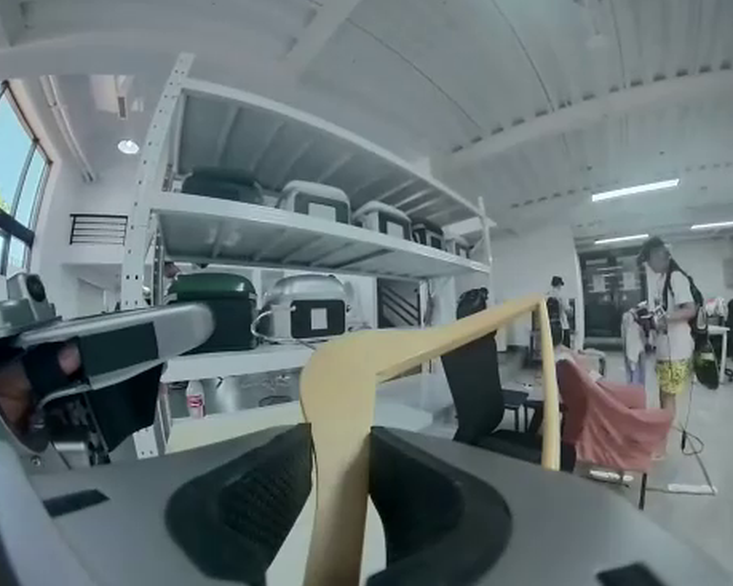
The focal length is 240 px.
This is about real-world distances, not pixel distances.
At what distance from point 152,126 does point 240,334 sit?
646mm

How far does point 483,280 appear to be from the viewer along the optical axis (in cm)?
489.3

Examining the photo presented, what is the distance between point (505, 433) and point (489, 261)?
3.742 ft

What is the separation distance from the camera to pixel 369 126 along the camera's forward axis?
1987mm

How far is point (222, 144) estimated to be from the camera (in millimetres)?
801

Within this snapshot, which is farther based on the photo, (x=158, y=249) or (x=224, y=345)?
(x=158, y=249)

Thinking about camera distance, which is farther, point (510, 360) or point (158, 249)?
point (510, 360)

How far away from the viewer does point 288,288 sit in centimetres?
84.5

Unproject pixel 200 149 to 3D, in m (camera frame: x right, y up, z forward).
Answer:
(-0.680, 0.618, 0.802)

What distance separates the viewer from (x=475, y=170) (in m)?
2.751

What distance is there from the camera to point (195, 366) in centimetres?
47.3

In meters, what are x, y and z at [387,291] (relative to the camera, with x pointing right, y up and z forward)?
(0.438, 0.034, 5.070)

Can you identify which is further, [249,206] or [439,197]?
[439,197]

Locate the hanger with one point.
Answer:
(345, 425)

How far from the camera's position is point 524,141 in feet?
6.160

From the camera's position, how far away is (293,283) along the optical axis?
2.803ft

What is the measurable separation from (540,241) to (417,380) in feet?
14.217

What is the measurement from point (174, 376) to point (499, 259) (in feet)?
18.505
